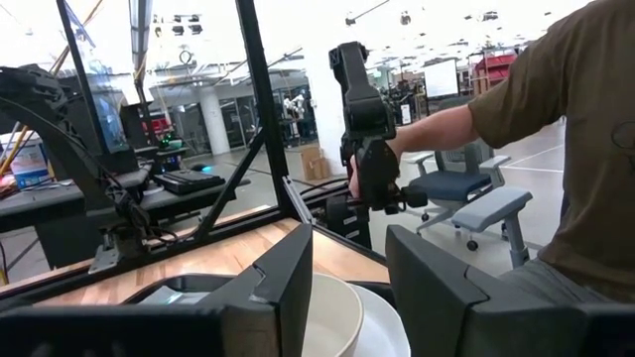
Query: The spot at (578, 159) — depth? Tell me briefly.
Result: About 48.2cm.
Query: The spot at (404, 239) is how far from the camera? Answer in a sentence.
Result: That's 9.1cm.
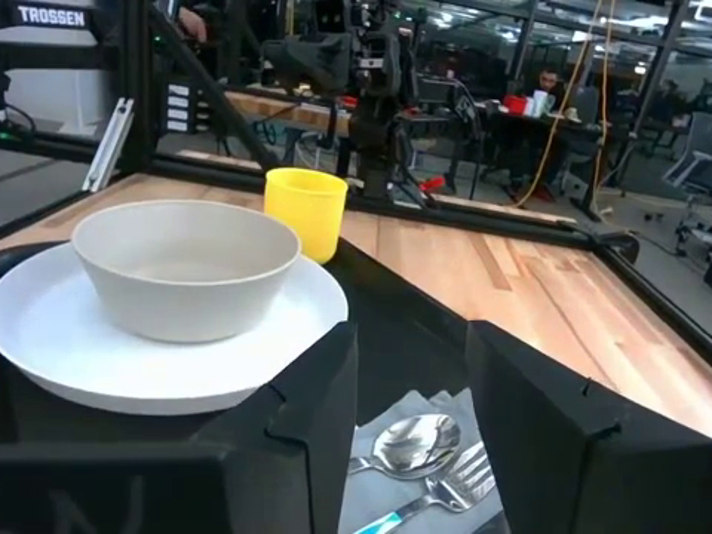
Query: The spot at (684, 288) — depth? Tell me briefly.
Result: About 294.7cm.
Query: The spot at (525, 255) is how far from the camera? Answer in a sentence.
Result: That's 68.0cm.
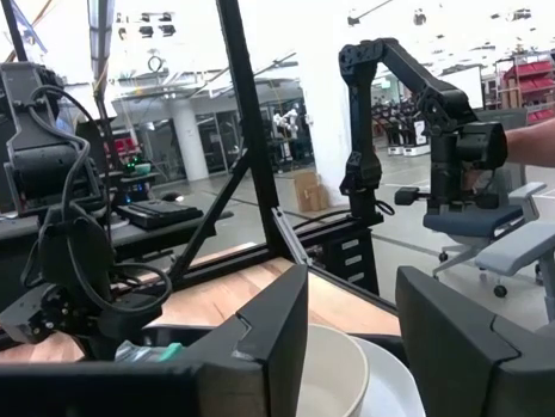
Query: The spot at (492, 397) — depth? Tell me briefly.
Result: About 5.5cm.
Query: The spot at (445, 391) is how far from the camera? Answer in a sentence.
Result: That's 7.1cm.
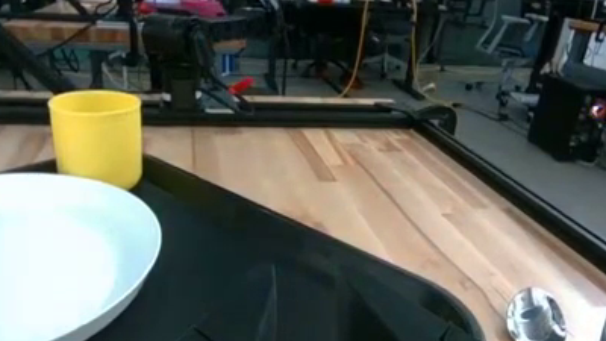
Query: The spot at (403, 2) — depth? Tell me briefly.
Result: About 381.2cm.
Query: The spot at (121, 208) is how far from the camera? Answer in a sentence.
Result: That's 41.6cm.
